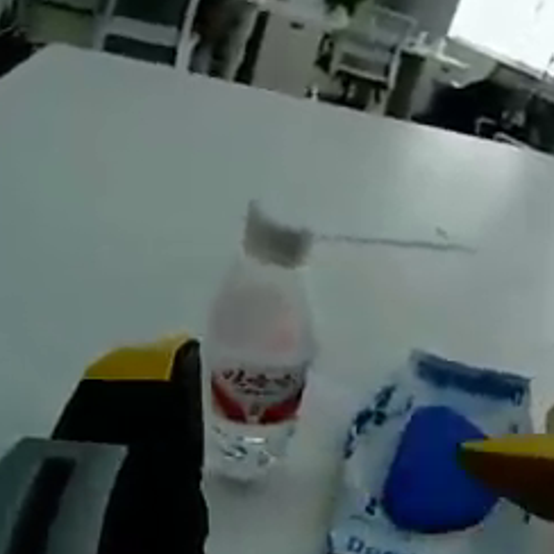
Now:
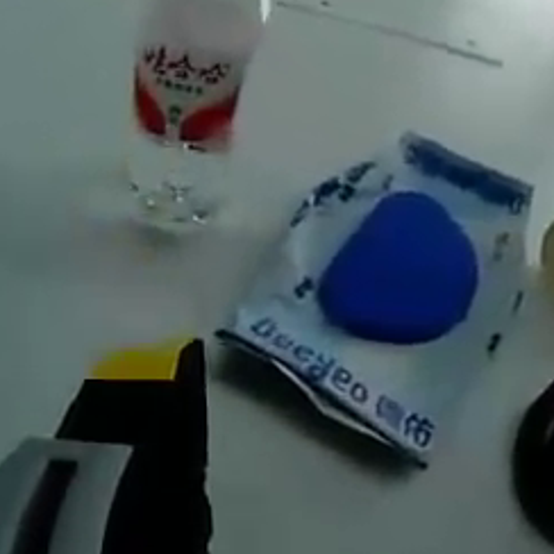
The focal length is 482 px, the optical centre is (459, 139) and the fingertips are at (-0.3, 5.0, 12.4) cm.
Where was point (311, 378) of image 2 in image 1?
out of view
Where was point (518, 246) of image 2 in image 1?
[527, 432]
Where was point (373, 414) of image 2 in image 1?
out of view
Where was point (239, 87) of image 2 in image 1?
[303, 387]
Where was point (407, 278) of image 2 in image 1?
[447, 478]
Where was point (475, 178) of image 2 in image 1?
[479, 381]
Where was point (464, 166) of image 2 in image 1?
[467, 373]
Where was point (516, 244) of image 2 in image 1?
[525, 430]
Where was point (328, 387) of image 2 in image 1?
out of view
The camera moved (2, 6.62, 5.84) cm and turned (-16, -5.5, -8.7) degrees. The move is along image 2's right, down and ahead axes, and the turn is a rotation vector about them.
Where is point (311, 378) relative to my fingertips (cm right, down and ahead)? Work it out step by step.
Match in image 1: out of view, so can't triangulate
Estimated depth ≈ 16.7 cm
Right of the camera ≈ -5.8 cm
Down from the camera ≈ 9.4 cm
From the fingertips = (right, down, depth) − fingertips = (-5.8, 9.4, 16.7) − (-0.3, 5.0, 12.4) = (-5.5, 4.4, 4.3) cm
Between the fingers? no
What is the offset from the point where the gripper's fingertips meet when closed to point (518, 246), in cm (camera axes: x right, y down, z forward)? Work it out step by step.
Match in image 1: (527, 432)
Lens distortion: too large to triangulate
Estimated depth ≈ 30.1 cm
Right of the camera ≈ 3.8 cm
Down from the camera ≈ 6.8 cm
From the fingertips = (right, down, depth) − fingertips = (3.8, 6.8, 30.1) − (-0.3, 5.0, 12.4) = (4.1, 1.8, 17.7) cm
Between the fingers? no
